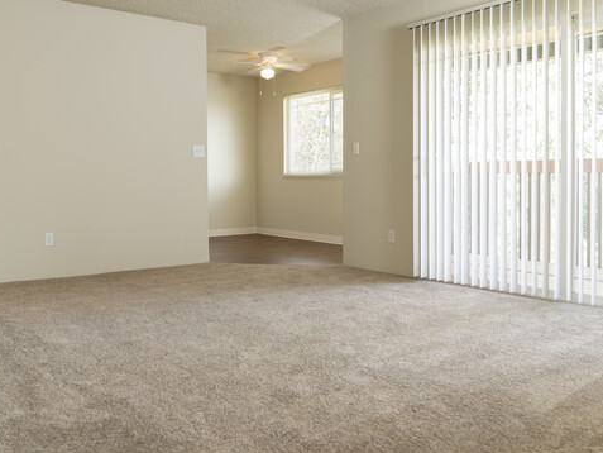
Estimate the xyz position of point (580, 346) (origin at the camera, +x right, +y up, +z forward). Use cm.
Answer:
(143, -61, 304)

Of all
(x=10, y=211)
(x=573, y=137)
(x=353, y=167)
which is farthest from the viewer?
(x=353, y=167)

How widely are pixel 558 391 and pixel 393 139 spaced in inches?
131

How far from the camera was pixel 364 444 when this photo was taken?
186 cm

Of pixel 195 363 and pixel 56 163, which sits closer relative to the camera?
pixel 195 363

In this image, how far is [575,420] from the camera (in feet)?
6.81

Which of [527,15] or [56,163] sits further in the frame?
[56,163]

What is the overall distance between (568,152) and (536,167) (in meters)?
0.23

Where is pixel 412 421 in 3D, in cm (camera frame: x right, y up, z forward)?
(39, -68, 205)

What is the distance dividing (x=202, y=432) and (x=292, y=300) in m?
2.22

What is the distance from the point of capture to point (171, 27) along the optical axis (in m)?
5.77

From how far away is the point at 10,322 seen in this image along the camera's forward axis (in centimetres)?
346

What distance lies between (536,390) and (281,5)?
417 centimetres

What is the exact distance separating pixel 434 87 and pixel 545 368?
2925 mm

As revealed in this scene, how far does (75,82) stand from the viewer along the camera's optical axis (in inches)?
203

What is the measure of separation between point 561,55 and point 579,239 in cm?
129

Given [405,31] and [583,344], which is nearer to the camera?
[583,344]

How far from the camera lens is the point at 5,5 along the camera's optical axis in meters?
4.75

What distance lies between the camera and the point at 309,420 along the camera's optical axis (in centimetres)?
204

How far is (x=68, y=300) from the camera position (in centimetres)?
411

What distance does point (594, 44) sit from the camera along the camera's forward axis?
3881 millimetres

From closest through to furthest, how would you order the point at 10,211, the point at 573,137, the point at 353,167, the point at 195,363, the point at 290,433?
the point at 290,433
the point at 195,363
the point at 573,137
the point at 10,211
the point at 353,167

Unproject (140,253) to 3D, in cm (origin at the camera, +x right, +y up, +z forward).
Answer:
(-159, -27, 566)
